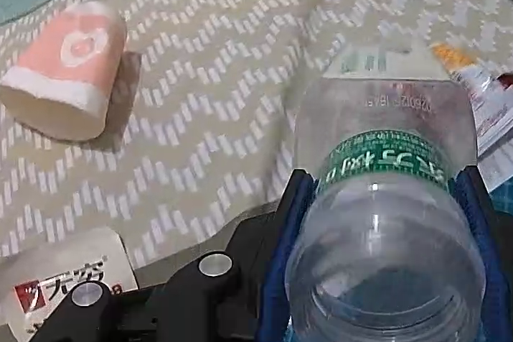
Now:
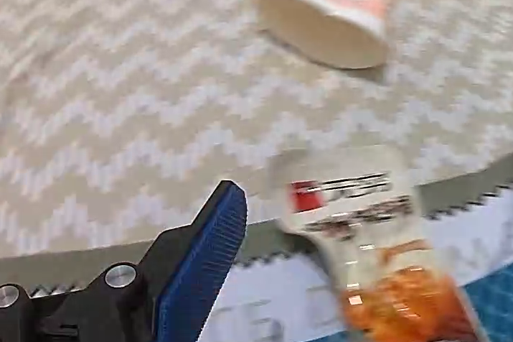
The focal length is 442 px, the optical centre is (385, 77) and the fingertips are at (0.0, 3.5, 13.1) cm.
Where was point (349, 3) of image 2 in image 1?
[64, 74]
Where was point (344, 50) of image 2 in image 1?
[68, 126]
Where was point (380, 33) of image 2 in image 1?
[91, 100]
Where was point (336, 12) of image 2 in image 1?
[45, 92]
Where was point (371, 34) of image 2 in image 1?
[78, 106]
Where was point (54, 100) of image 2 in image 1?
out of view
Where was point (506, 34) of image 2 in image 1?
[273, 44]
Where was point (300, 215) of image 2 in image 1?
[28, 316]
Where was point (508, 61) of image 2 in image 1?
[267, 82]
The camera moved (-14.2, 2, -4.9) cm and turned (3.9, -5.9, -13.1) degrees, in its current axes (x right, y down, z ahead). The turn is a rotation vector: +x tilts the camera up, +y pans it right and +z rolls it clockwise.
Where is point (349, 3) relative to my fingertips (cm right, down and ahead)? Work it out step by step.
Same point in image 1: (64, 74)
Lens distortion: too large to triangulate
Depth: about 27.7 cm
Right of the camera = (x - centre x) * depth / focal length = (349 - 385) * 27.7 / 442 = -2.3 cm
Down from the camera = (y - centre y) * depth / focal length = (3 - 77) * 27.7 / 442 = -4.6 cm
From the fingertips = (right, down, depth) - fingertips = (-2.3, -4.6, 27.7) - (0.0, 3.5, 13.1) = (-2.3, -8.1, 14.6) cm
Between the fingers? no
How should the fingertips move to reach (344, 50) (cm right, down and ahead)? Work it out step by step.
Same point in image 1: (68, 126)
Lens distortion: too large to triangulate
Depth: about 27.8 cm
Right of the camera = (x - centre x) * depth / focal length = (344 - 385) * 27.8 / 442 = -2.6 cm
Down from the camera = (y - centre y) * depth / focal length = (50 - 77) * 27.8 / 442 = -1.7 cm
From the fingertips = (right, down, depth) - fingertips = (-2.6, -1.7, 27.8) - (0.0, 3.5, 13.1) = (-2.6, -5.2, 14.7) cm
Between the fingers? no
